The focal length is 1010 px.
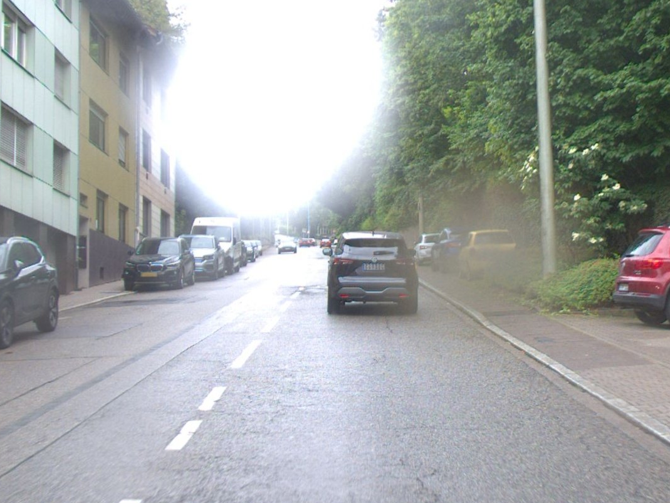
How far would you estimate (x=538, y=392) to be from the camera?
10459 mm

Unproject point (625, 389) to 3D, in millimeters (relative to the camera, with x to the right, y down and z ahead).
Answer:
(2940, 1337, 10066)

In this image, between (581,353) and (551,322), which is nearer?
(581,353)

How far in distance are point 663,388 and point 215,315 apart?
1264 centimetres

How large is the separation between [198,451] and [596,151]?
14.4m

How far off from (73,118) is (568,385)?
24398mm

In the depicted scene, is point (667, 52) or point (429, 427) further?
point (667, 52)

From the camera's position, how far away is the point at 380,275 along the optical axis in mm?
19517

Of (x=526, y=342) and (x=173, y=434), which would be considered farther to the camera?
(x=526, y=342)

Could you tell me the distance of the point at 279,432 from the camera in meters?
8.23

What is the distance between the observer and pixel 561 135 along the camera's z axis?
2095 centimetres

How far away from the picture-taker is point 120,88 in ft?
128

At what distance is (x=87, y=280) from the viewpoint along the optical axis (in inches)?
1343

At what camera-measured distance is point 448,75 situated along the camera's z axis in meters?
50.1

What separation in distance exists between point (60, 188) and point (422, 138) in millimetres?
24384

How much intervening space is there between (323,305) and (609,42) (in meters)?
8.56

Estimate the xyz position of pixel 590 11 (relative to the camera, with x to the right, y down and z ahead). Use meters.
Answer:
(5.76, -5.17, 22.38)

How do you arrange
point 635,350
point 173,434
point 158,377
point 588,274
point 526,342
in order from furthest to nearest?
point 588,274 → point 526,342 → point 635,350 → point 158,377 → point 173,434

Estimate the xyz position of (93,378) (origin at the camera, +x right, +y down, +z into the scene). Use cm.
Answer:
(-268, 135, 1169)

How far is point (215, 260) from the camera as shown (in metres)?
39.4

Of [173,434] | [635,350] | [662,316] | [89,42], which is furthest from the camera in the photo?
[89,42]

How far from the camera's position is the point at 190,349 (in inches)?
583

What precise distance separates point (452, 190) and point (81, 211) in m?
20.9
